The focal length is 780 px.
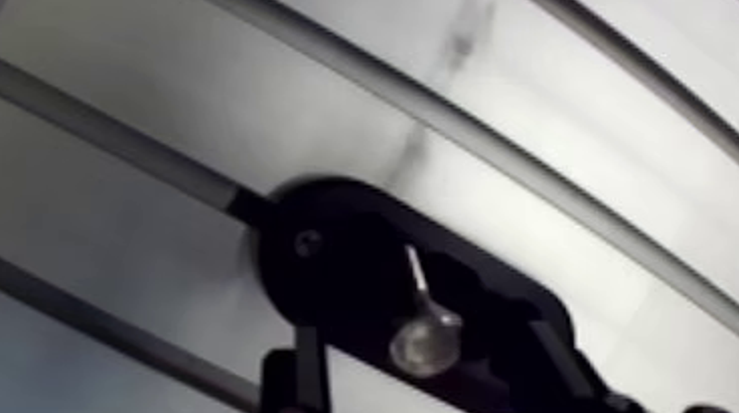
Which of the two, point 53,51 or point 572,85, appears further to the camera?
point 572,85

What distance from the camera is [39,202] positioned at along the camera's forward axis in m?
0.20

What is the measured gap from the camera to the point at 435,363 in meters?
0.18

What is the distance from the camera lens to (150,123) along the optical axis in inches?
8.08

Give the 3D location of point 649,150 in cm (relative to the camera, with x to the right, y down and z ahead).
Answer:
(9.1, -1.9, 24.1)

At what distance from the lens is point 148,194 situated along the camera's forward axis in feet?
0.68

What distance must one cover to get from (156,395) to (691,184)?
18.6 centimetres

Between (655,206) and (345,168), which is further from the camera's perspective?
(655,206)

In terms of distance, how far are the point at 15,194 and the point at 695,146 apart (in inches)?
8.43

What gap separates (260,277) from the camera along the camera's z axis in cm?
20.8

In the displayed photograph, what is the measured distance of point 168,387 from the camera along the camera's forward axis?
0.708ft

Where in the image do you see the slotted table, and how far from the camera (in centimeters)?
[244, 13], 21.3 centimeters

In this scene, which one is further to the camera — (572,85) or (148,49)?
(572,85)

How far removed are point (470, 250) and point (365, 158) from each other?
0.04 m

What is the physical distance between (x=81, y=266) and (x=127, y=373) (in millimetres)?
34

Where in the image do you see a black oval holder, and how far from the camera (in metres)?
[325, 234], 0.211 metres

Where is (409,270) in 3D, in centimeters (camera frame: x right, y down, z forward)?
(1.1, 1.7, 21.0)

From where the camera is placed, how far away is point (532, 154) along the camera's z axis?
231mm

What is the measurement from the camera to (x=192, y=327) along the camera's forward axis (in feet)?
0.71
